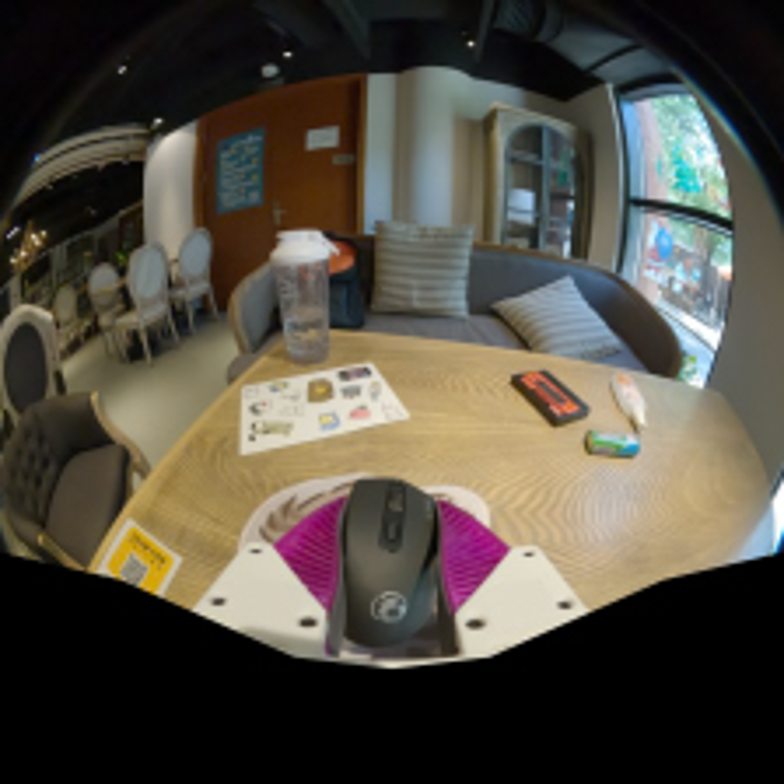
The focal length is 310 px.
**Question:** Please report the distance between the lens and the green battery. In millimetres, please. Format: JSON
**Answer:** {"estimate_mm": 319}

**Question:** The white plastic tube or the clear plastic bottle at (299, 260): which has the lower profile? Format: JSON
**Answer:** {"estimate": "white plastic tube"}

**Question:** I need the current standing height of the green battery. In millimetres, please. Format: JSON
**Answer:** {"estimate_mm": 21}

